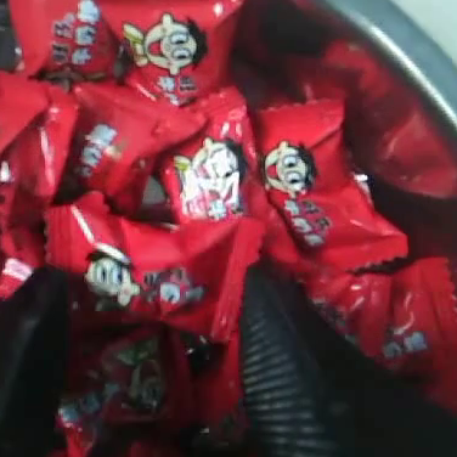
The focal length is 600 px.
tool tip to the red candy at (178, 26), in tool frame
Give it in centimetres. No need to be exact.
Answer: right: 0; up: 5; forward: 1
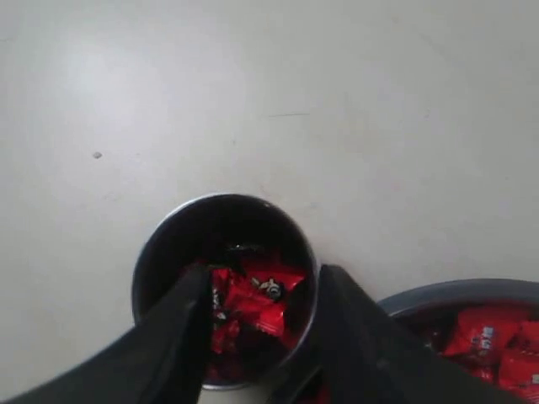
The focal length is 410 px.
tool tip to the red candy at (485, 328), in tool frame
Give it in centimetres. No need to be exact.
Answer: right: 9; down: 5; forward: 4
